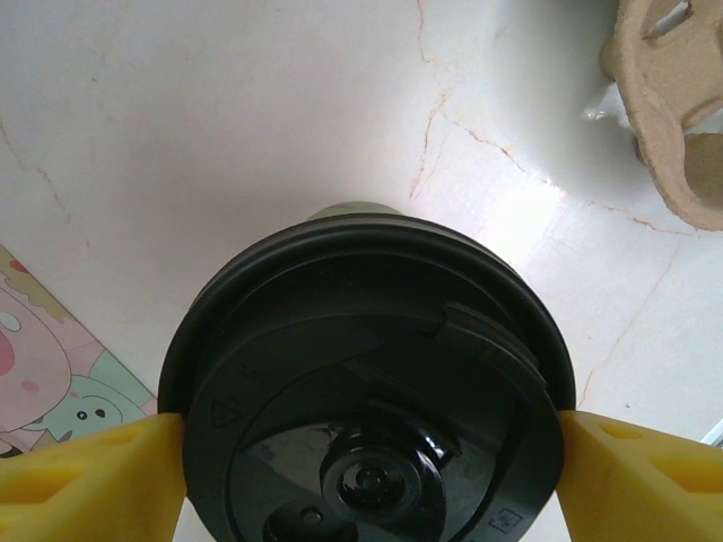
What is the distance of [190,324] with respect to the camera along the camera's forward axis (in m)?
0.092

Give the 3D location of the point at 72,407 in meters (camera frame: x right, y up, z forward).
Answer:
(-0.112, -0.053, 0.171)

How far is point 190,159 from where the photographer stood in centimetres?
17.9

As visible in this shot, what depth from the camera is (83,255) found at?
0.614ft

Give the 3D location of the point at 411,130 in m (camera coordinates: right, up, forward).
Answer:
(0.020, 0.057, 0.182)

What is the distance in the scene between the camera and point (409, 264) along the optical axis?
87 millimetres

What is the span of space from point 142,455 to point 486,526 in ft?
0.227

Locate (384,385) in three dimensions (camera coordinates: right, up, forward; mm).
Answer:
(4, -20, 79)

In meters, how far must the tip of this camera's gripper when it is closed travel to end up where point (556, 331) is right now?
0.045

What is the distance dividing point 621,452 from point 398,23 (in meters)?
0.161

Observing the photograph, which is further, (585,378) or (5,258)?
(585,378)

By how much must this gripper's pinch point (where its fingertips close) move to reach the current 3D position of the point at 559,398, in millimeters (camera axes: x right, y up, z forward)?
(43, 6, 5)

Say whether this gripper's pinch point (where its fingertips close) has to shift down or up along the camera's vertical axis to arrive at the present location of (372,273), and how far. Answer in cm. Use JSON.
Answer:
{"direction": "up", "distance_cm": 3.4}

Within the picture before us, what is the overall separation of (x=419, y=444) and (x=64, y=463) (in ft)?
0.195

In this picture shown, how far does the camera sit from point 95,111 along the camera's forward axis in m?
0.171

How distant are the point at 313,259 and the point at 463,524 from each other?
0.063 meters

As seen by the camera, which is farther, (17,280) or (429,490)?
(17,280)

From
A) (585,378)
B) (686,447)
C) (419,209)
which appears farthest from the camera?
(585,378)

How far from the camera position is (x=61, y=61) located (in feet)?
0.540

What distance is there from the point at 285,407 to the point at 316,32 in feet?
0.478

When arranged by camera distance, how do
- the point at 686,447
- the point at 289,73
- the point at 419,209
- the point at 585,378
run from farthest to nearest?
the point at 585,378 → the point at 419,209 → the point at 289,73 → the point at 686,447

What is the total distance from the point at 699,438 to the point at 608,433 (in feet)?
0.757

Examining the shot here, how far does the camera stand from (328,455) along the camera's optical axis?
82 mm

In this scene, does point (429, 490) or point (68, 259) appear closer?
point (429, 490)

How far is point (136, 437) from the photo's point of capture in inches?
3.10

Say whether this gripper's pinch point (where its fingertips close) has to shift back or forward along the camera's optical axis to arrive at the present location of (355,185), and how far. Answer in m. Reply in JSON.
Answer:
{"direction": "forward", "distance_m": 0.094}

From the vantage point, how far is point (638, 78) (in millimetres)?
142
